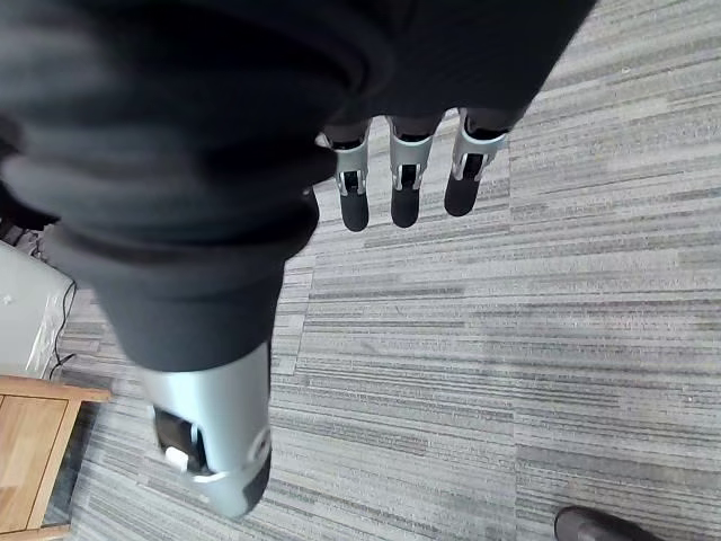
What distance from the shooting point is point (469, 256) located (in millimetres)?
615

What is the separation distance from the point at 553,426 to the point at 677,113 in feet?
1.63

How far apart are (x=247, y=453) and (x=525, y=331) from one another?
21.35 inches

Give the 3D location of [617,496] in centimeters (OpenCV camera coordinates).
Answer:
(33.8, 25.7, 43.6)

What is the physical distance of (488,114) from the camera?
0.12 meters

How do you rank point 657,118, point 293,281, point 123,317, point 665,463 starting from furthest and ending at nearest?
point 293,281 → point 657,118 → point 665,463 → point 123,317

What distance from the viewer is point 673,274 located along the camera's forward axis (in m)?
0.47

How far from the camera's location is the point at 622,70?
1.915 ft

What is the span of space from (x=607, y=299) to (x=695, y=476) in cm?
22.8

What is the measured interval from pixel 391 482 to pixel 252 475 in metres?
0.56

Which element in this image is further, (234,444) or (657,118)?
(657,118)

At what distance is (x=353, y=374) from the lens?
657mm

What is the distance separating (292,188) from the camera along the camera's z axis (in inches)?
2.25

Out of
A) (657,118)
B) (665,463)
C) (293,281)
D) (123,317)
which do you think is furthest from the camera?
(293,281)

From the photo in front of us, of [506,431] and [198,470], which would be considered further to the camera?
[506,431]

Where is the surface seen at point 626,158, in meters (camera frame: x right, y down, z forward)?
(0.430, -0.196, 0.540)

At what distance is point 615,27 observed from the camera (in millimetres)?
613

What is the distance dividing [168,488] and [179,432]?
2.992 feet

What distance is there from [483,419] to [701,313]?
0.31 metres

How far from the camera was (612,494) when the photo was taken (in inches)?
17.28

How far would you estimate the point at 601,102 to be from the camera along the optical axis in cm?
58.5

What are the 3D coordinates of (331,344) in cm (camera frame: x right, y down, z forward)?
(-2.3, 11.3, 70.5)
